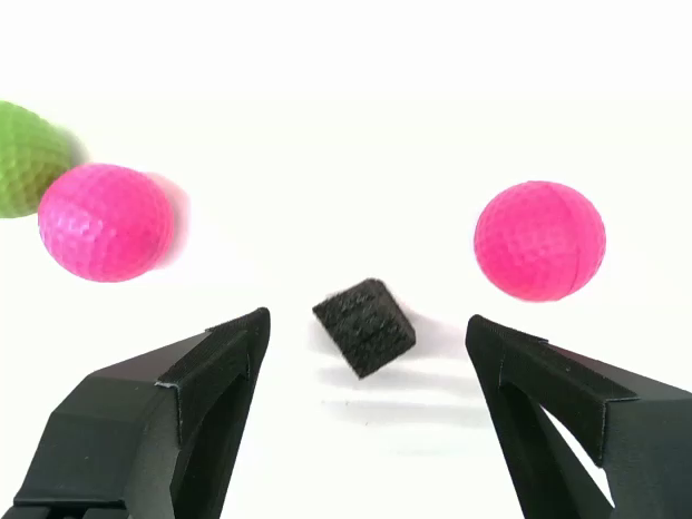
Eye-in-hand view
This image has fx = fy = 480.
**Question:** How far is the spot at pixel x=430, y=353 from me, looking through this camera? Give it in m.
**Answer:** 0.184 metres.

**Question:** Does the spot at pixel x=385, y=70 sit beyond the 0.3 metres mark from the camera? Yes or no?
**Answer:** No.

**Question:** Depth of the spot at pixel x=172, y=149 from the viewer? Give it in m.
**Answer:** 0.188 metres.

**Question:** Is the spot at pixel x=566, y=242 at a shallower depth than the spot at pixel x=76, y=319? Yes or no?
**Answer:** Yes.

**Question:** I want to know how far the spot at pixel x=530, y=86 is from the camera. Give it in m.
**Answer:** 0.175 metres.

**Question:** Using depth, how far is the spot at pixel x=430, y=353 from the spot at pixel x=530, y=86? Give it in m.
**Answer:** 0.104 metres.

